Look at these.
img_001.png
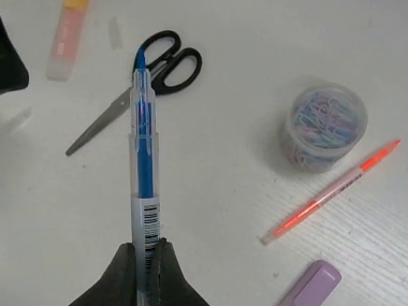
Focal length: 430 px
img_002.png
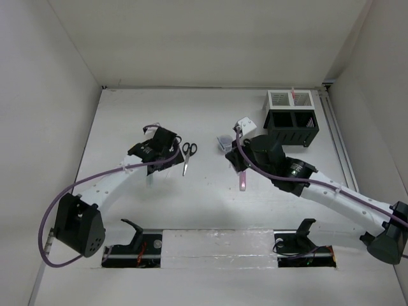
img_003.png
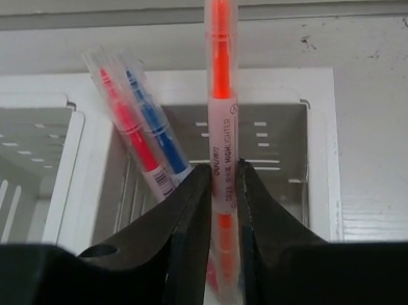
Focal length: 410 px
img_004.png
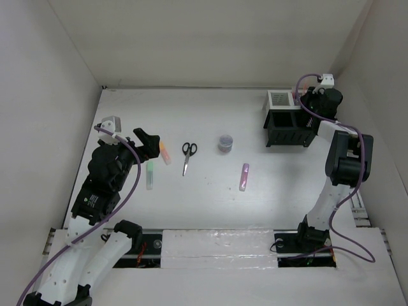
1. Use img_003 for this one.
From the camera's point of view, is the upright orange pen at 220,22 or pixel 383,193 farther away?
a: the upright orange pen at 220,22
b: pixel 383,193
b: pixel 383,193
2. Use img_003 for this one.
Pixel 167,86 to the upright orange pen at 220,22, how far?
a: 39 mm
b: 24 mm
a: 39 mm
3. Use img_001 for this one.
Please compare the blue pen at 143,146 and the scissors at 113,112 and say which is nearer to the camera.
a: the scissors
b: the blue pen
b: the blue pen
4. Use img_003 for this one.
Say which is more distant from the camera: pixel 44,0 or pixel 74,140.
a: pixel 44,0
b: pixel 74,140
a: pixel 44,0
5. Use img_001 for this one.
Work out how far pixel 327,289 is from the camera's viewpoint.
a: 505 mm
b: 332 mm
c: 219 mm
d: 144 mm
b: 332 mm
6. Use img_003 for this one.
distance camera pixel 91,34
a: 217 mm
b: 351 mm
b: 351 mm
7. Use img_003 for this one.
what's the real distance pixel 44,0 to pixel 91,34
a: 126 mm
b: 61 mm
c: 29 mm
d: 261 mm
b: 61 mm
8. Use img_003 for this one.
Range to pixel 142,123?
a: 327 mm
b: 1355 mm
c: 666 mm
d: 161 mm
d: 161 mm
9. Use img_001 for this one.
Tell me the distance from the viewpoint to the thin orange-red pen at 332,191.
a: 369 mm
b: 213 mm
a: 369 mm
